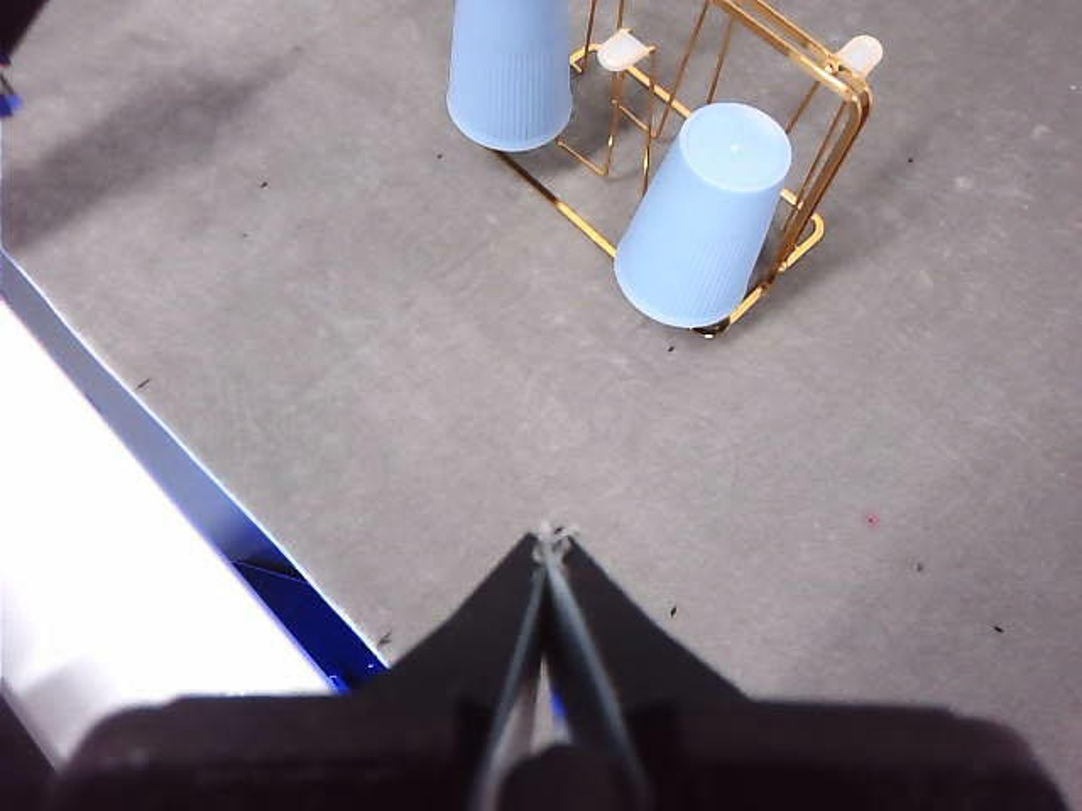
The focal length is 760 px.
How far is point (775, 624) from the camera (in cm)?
43.3
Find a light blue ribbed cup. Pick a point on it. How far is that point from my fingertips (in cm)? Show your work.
Where the fingertips would meet: at (560, 585), depth ≈ 12.3 cm
Light blue ribbed cup: at (688, 249), depth ≈ 39.7 cm
Forward = object depth − fingertip depth = 39.7 − 12.3 = 27.4 cm
Right of the fingertips ≈ 6.9 cm
Down from the fingertips ≈ -11.0 cm
Straight-line distance = √(forward² + right² + down²) = √(27.4² + 6.9² + (-11.0)²) = 30.3 cm
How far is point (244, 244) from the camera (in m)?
0.507
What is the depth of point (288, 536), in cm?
43.7
